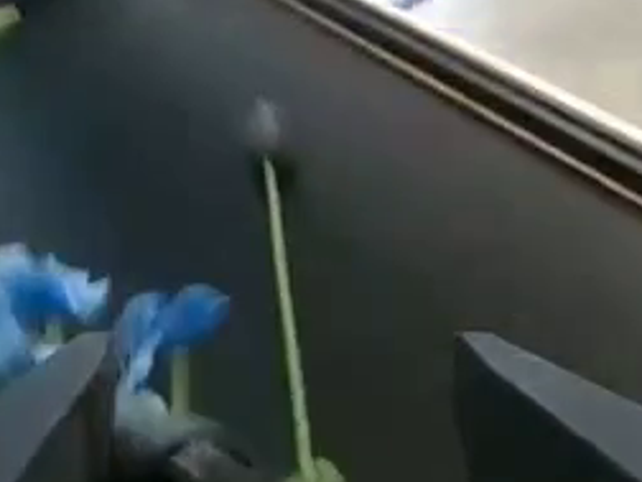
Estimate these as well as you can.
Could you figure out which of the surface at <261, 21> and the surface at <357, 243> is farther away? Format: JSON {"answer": "surface at <261, 21>"}
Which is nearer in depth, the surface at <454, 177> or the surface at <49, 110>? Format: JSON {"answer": "surface at <454, 177>"}
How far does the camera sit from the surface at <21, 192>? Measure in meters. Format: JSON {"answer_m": 0.598}
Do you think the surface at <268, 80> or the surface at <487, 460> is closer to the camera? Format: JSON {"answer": "surface at <487, 460>"}
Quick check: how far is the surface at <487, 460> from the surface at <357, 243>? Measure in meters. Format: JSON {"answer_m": 0.415}
